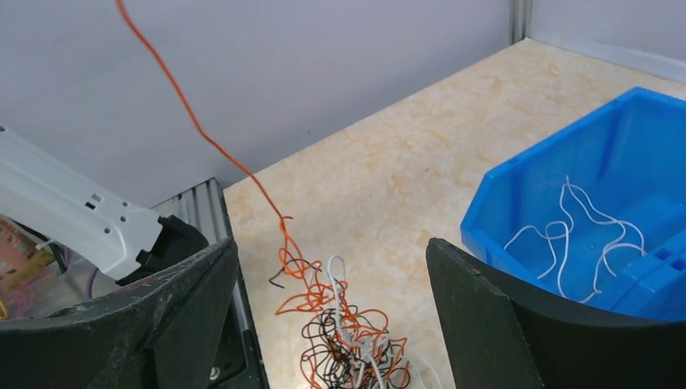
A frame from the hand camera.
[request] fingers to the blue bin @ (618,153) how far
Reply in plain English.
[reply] The blue bin is located 16.9 in from the end effector's fingertips.
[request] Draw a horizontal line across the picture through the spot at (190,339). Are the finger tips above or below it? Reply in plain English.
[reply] The finger tips appear above the spot at (190,339) in the picture.
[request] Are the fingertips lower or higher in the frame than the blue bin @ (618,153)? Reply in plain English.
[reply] The fingertips are lower in the frame.
